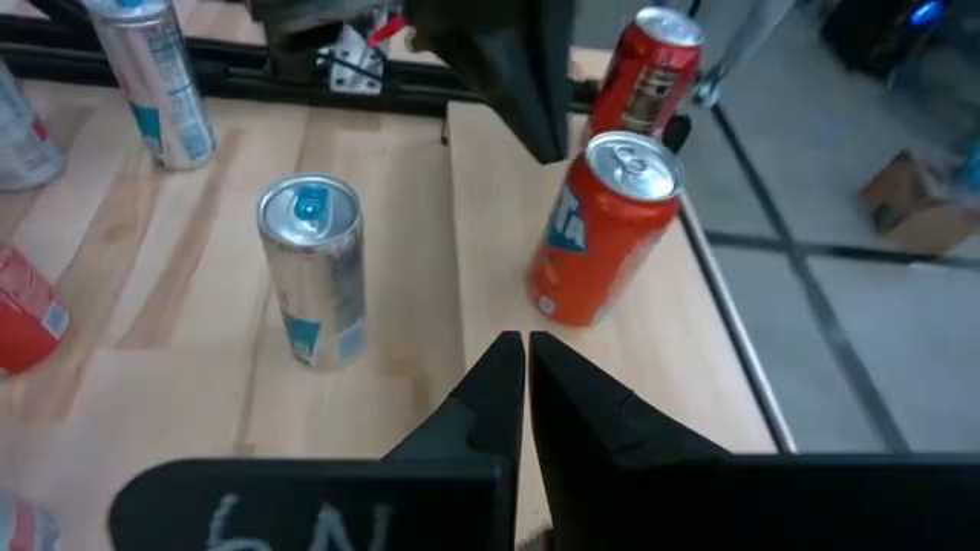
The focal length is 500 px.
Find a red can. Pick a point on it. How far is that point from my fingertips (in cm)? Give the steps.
Where the fingertips would meet: pixel (535, 355), depth ≈ 10.9 cm
Red can: pixel (651, 74), depth ≈ 37.7 cm
Forward = object depth − fingertip depth = 37.7 − 10.9 = 26.8 cm
Right of the fingertips ≈ 11.5 cm
Down from the fingertips ≈ -16.8 cm
Distance = √(forward² + right² + down²) = √(26.8² + 11.5² + (-16.8)²) = 33.7 cm
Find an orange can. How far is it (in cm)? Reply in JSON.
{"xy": [617, 205], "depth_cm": 25.1}
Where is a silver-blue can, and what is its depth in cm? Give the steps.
Position in the image: (311, 221)
Edges: (273, 281), (361, 261)
Apparent size = √((361 − 273)² + (281 − 261)²) = 90 px
Real size ≈ 4.7 cm
Distance from the camera = focal length × real size ÷ apparent size = 500 × 4.7 ÷ 90 = 26.1 cm
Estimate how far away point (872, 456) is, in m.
0.036
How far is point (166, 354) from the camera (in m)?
0.329
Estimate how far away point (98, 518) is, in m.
0.268
